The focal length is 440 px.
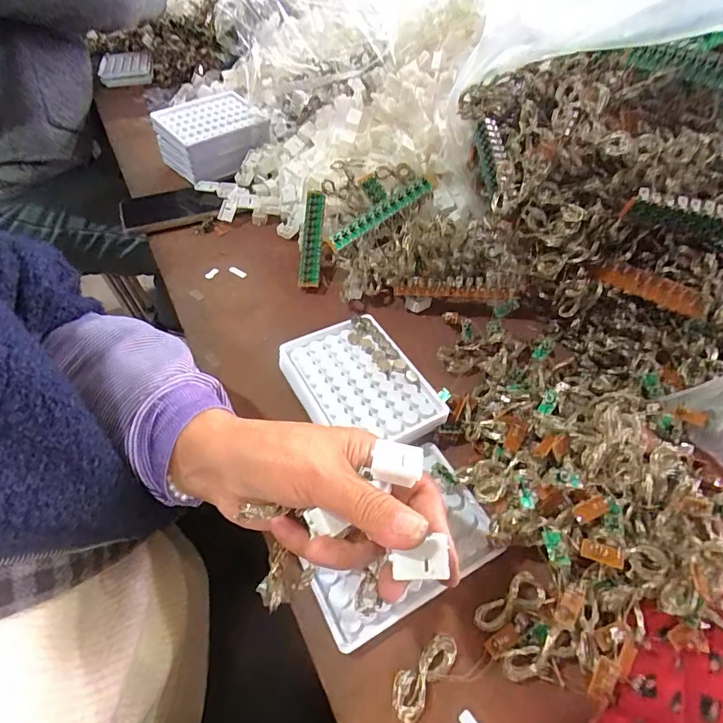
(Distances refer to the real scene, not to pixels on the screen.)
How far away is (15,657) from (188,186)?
607mm

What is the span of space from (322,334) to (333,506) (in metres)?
0.208

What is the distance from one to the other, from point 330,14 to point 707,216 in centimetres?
77.5

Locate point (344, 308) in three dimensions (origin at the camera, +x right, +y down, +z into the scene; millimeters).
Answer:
(-18, -56, 458)

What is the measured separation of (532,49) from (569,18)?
0.171m

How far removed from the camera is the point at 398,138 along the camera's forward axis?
1.787 feet

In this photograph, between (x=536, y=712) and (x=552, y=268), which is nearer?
(x=536, y=712)

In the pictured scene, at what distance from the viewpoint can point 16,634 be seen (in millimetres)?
208

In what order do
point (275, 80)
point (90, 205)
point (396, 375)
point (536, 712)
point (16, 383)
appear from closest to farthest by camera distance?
point (16, 383)
point (536, 712)
point (396, 375)
point (275, 80)
point (90, 205)

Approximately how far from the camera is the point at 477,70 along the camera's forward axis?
0.518 m

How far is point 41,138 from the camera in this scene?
30.56 inches

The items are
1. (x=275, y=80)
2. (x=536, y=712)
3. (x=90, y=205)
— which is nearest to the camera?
(x=536, y=712)

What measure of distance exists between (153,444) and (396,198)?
355 millimetres

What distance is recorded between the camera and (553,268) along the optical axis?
40.9 centimetres

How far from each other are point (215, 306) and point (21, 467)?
0.280 meters

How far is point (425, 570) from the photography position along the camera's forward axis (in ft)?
0.681

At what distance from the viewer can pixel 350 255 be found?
498mm

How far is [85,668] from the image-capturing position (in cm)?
23.5

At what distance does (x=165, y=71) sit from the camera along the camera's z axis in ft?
2.870

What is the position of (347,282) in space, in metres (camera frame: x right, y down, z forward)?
(-0.015, -0.085, 0.467)

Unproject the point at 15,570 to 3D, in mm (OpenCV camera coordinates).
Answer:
(-167, 101, 211)

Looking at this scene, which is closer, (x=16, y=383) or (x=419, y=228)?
(x=16, y=383)

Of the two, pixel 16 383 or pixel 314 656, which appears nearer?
pixel 16 383
